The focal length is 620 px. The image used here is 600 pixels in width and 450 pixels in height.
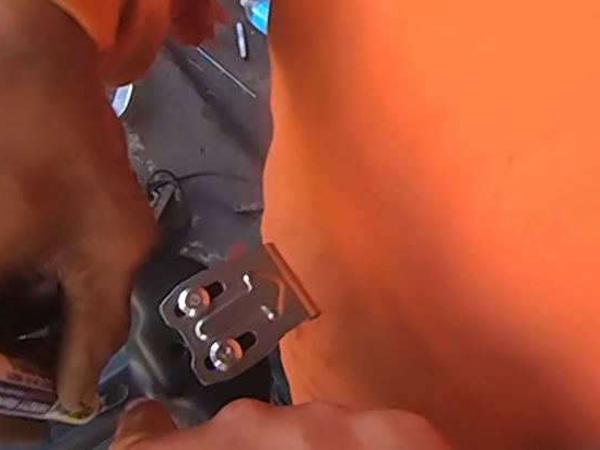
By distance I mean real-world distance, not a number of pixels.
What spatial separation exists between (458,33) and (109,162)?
0.110 m

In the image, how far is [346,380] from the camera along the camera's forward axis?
0.365 m

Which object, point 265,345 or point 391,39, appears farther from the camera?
point 265,345

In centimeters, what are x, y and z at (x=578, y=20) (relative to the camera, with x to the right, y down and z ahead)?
(6.8, -5.0, 15.4)

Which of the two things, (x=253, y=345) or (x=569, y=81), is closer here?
(x=569, y=81)

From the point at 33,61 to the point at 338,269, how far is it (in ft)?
0.637

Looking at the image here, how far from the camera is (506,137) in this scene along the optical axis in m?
0.187

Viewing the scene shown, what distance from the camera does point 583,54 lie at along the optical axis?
15.6 centimetres

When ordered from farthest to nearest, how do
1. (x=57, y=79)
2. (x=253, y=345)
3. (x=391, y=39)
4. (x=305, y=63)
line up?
1. (x=305, y=63)
2. (x=253, y=345)
3. (x=391, y=39)
4. (x=57, y=79)

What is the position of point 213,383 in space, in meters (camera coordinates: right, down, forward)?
(-0.034, 0.063, 0.245)

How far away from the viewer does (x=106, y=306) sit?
180mm

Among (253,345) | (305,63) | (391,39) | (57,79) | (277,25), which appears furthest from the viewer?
(277,25)

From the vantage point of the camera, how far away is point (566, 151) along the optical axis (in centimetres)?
17.0

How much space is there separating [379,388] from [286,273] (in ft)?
0.368

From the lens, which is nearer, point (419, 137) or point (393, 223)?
point (419, 137)

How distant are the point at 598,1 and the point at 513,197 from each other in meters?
0.062

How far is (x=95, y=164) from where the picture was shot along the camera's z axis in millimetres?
166

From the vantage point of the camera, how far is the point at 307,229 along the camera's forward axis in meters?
0.353

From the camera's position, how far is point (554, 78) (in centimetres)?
16.6

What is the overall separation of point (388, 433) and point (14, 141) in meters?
0.114

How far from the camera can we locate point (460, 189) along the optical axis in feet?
0.702

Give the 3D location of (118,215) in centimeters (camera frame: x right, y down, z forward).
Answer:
(-5.0, -0.3, 17.1)

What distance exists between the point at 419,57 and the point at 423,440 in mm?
124
